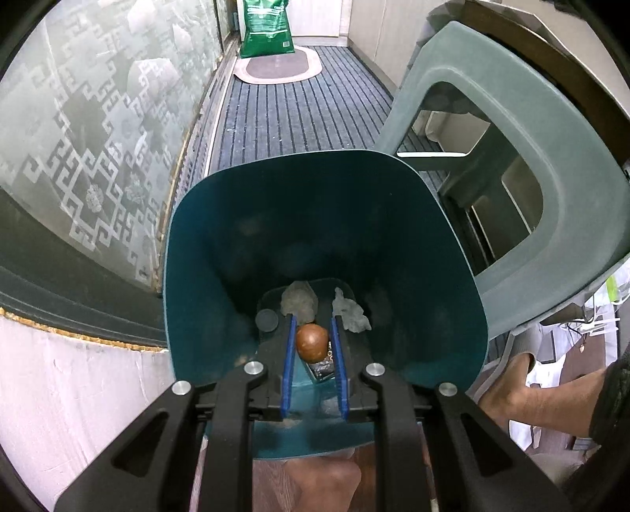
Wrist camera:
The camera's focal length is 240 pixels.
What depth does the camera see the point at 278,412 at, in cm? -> 6.5 centimetres
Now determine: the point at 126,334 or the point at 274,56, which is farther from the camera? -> the point at 274,56
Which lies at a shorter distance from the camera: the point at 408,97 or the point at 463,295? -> the point at 463,295
